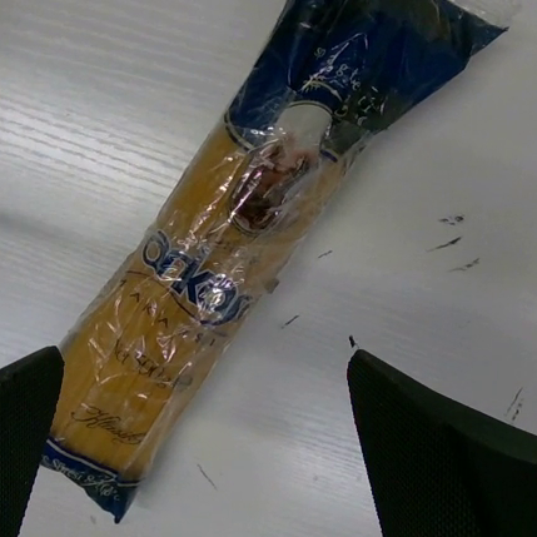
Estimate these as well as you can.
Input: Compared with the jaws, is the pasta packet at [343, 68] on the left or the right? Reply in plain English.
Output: right
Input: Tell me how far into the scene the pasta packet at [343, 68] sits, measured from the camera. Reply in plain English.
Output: I'd say 179 millimetres.
